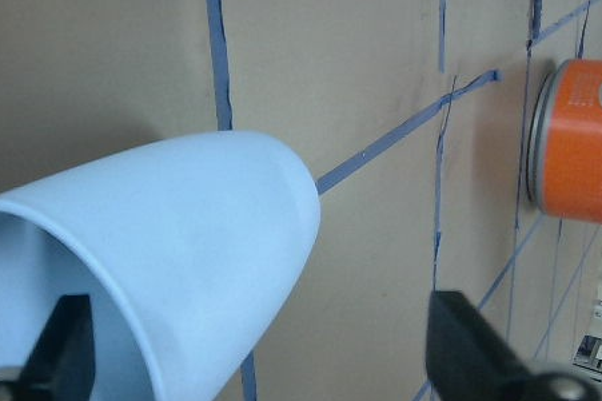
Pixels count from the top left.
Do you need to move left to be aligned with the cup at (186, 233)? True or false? True.
